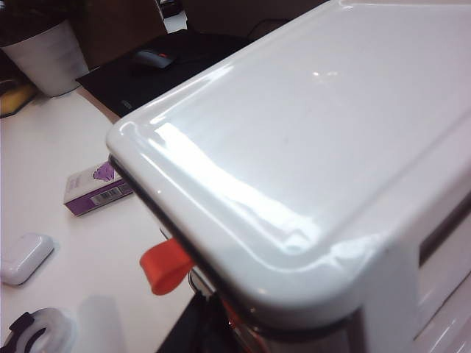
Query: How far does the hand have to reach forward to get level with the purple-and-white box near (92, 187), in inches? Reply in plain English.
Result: The fingertips would come level with the purple-and-white box near (92, 187) after a forward move of 9.7in.
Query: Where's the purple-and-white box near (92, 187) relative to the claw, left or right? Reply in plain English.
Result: To center on the purple-and-white box near (92, 187), the arm must translate left.
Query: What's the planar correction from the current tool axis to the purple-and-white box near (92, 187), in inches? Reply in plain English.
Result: The sideways and vertical offset from the gripper's axis to the purple-and-white box near (92, 187) is 6.3in to the left and 5.0in down.
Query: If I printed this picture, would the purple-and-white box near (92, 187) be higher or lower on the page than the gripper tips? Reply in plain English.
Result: The purple-and-white box near (92, 187) is higher in the picture.
